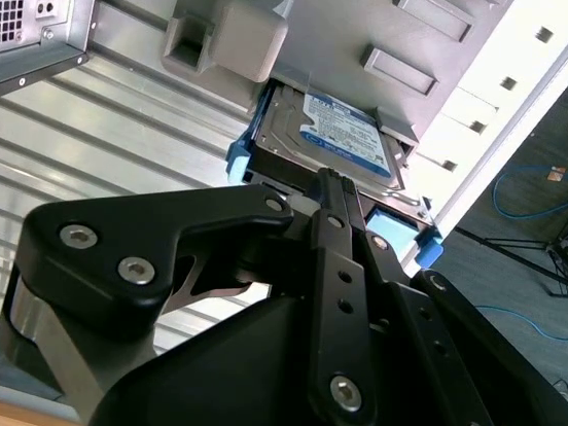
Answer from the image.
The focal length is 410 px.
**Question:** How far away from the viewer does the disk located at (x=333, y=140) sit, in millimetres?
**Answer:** Roughly 238 mm.

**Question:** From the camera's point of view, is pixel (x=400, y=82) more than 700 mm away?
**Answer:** Nope.

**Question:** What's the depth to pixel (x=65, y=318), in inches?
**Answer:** Roughly 2.9 in.

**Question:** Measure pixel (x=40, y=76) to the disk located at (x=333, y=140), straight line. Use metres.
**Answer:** Roughly 0.198 m.

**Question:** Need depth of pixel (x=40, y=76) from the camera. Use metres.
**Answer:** Roughly 0.272 m.

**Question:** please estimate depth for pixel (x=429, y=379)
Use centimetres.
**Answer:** Roughly 7.3 cm.

